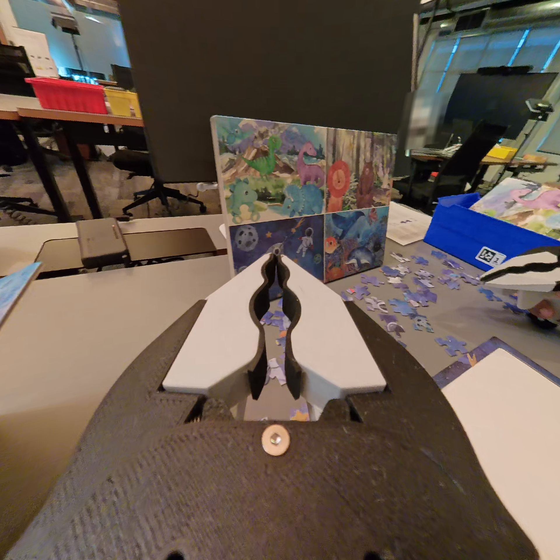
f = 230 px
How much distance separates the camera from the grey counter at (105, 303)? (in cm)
29.4cm.

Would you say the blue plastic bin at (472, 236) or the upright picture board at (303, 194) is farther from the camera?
The blue plastic bin.

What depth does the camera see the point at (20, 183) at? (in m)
2.244m.

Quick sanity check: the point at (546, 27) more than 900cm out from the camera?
No.

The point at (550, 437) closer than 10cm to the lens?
No.

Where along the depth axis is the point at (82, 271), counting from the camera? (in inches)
13.7in.

